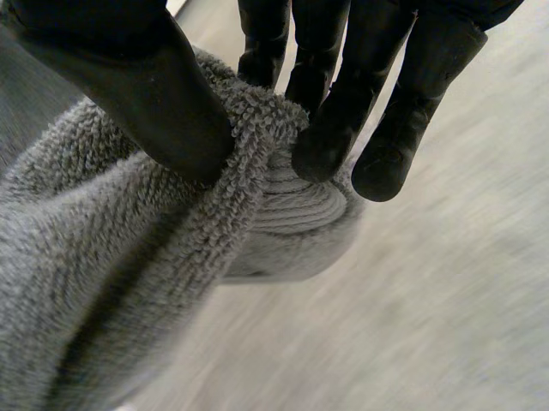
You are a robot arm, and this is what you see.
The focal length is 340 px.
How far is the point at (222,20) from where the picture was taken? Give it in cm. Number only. 71.9
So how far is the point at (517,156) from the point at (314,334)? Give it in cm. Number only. 40.9
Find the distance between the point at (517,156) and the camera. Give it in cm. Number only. 50.4
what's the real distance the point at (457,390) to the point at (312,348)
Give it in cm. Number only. 19.7
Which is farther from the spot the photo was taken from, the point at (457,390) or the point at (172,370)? point at (172,370)
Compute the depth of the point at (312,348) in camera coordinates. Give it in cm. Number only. 51.0
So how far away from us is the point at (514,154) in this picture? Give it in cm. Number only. 50.5
